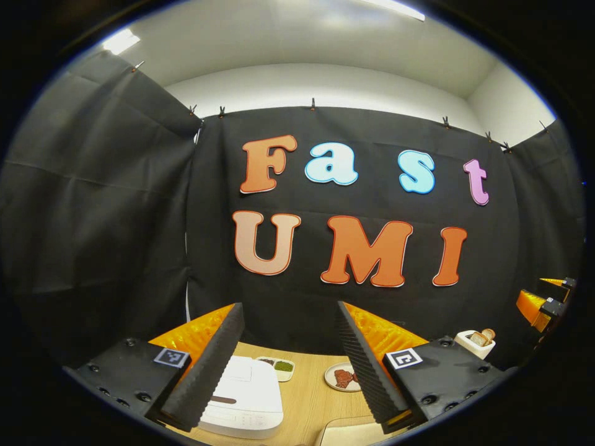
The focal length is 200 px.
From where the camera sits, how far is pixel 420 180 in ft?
2.359

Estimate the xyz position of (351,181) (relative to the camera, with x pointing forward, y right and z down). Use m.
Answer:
(0.800, 0.230, -0.200)

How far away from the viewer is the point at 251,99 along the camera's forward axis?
1036mm

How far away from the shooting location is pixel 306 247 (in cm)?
81.2

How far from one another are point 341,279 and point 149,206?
35.03 inches

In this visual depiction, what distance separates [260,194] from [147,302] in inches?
31.13

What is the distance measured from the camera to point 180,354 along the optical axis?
5.9 cm

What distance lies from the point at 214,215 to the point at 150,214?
336 mm

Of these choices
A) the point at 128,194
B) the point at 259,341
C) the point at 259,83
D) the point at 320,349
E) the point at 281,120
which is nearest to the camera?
the point at 128,194

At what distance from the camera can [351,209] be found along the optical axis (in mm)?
784

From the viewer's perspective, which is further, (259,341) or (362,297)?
(259,341)

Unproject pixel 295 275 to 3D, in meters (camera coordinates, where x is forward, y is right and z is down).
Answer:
(0.812, -0.005, 0.252)

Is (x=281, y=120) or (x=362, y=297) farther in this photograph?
(x=281, y=120)

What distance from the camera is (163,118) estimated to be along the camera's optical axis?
0.686 m

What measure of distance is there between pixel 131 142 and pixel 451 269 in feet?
4.756

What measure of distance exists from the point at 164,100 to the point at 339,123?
91.0 cm

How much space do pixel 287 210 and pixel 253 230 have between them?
0.629 feet

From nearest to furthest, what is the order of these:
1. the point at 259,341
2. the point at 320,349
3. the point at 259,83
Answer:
1. the point at 320,349
2. the point at 259,341
3. the point at 259,83

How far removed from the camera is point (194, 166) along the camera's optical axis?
0.977 meters

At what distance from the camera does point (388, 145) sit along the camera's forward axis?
2.540 feet

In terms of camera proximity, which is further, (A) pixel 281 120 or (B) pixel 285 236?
(A) pixel 281 120

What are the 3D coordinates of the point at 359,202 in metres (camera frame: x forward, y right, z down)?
(0.779, 0.252, -0.096)

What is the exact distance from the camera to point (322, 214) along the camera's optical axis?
81.1 cm
